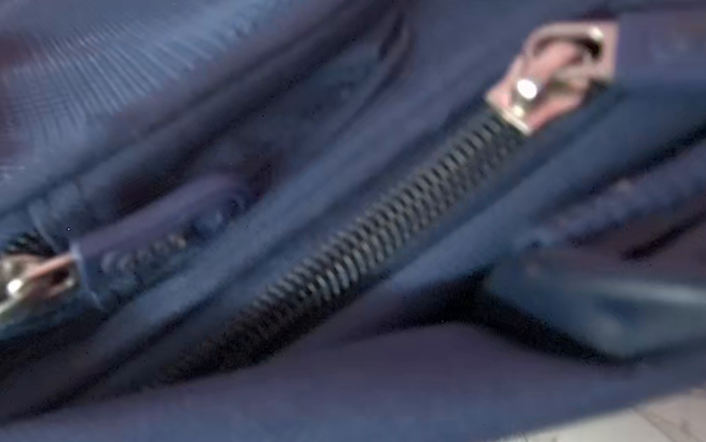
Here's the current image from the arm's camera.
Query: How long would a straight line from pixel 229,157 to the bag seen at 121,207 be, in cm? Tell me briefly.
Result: roughly 2.2 cm
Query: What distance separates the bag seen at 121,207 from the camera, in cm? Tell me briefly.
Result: 9.1 cm.
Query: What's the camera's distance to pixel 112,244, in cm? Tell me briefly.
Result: Looks like 8.7 cm.
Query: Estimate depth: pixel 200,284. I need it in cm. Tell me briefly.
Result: 9.1 cm.
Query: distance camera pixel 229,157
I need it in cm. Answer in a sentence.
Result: The depth is 10.2 cm.
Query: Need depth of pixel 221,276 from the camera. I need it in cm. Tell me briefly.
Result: Roughly 9.2 cm.
